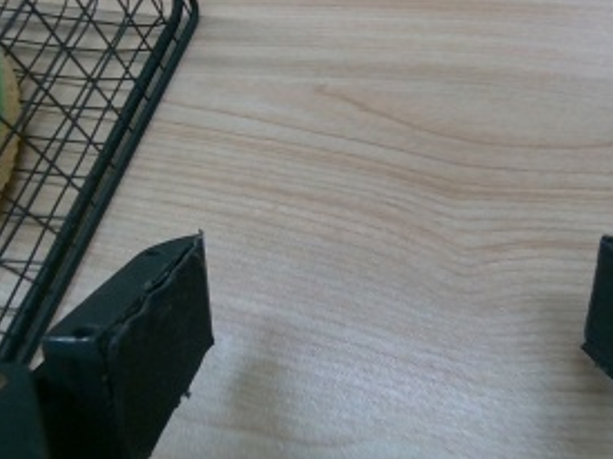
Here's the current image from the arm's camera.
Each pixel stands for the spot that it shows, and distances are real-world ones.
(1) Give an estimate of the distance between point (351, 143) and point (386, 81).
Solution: 0.025 m.
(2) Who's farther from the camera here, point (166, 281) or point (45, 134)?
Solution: Point (45, 134).
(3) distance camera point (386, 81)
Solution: 0.146 m.
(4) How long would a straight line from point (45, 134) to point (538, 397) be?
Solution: 0.156 m.
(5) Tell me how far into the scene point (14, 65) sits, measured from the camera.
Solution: 0.176 m.
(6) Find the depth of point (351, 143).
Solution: 0.137 m.
